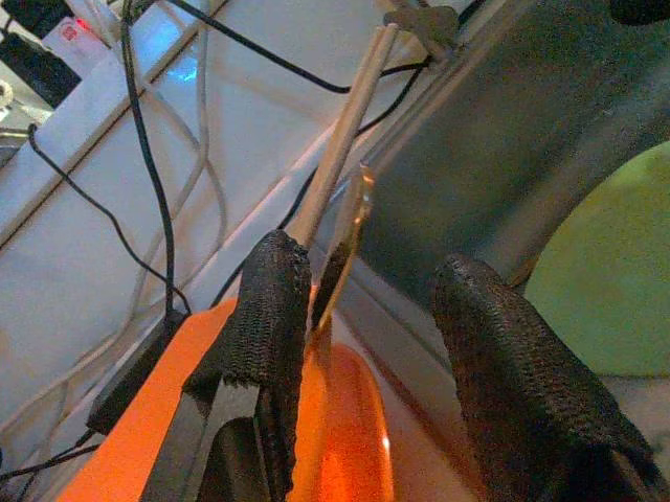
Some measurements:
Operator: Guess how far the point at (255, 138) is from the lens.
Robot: 0.446 meters
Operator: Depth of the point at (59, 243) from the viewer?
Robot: 0.416 meters
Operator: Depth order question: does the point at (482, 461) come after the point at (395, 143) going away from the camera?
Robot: no
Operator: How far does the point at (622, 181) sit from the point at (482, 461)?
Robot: 0.384 meters
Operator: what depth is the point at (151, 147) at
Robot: 0.411 meters
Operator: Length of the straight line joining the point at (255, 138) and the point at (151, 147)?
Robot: 0.103 meters
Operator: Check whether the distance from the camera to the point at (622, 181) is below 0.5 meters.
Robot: yes
